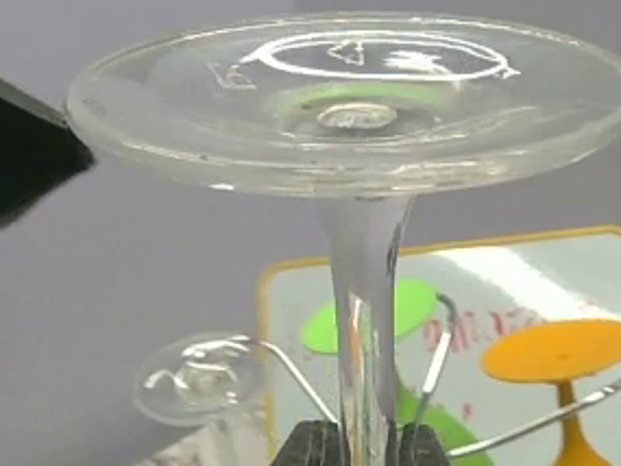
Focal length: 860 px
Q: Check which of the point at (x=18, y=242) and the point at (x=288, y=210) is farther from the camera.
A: The point at (x=288, y=210)
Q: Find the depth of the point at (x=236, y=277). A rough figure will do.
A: 108 centimeters
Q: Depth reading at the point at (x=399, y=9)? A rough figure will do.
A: 94 centimeters
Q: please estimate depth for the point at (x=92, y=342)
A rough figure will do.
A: 96 centimeters
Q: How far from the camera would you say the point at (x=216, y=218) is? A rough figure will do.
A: 104 centimeters
